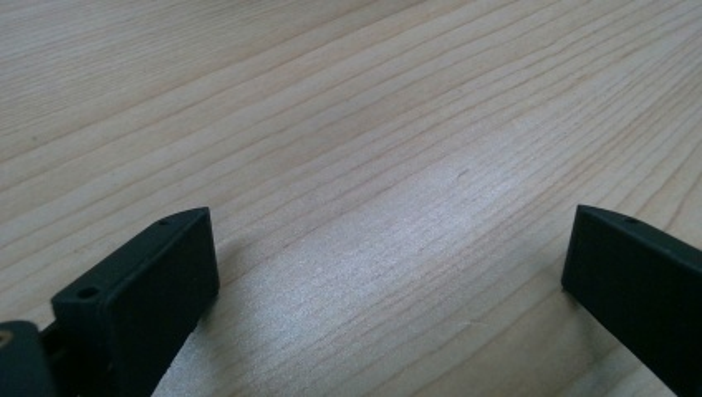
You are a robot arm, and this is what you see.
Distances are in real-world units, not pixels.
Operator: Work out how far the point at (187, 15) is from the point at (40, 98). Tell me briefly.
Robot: 76 millimetres or so.
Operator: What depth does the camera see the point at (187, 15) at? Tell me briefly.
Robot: 179 millimetres.
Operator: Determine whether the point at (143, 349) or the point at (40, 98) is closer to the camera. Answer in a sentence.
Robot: That's the point at (143, 349).
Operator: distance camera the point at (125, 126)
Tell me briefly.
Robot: Roughly 150 millimetres.
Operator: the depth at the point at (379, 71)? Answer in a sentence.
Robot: I'd say 163 millimetres.
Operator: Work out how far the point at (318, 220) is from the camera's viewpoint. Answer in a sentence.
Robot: The depth is 132 millimetres.
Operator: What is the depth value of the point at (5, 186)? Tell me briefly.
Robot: 138 millimetres, roughly.
